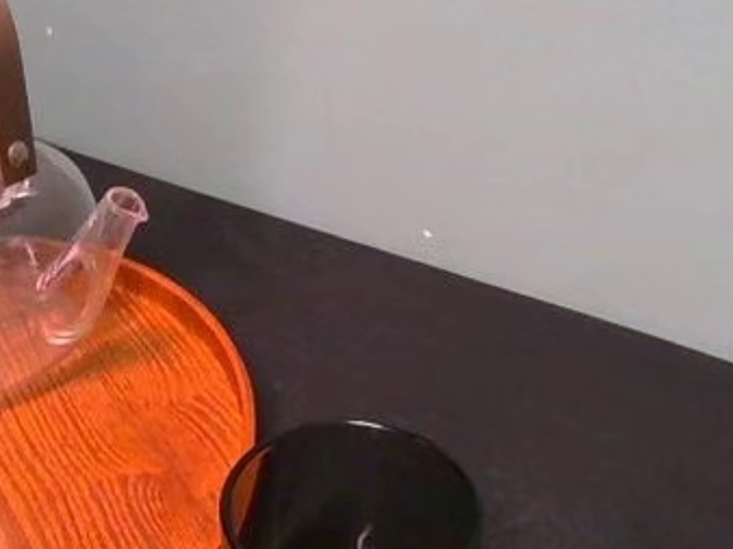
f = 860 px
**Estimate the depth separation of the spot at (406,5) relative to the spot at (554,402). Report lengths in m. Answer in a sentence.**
Taking the spot at (554,402) as the reference, the spot at (406,5) is farther away by 0.077m.

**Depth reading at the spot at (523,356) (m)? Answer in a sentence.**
The camera is separated from the spot at (523,356) by 0.376m.

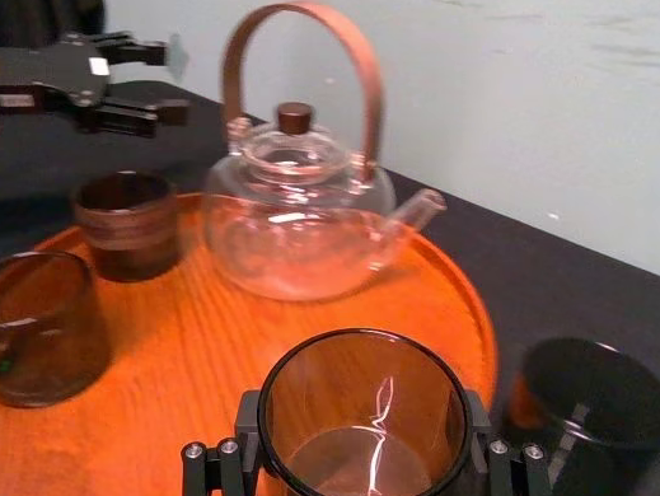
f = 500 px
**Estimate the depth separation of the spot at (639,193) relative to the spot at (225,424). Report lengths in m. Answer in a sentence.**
Taking the spot at (225,424) as the reference, the spot at (639,193) is farther away by 0.135m.

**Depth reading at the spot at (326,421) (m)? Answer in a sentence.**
The camera is separated from the spot at (326,421) by 0.195m.

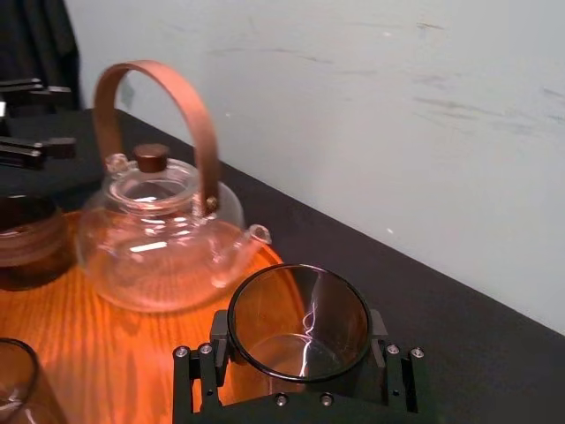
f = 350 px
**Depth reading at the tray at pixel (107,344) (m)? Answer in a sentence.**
The camera is separated from the tray at pixel (107,344) by 0.258m.

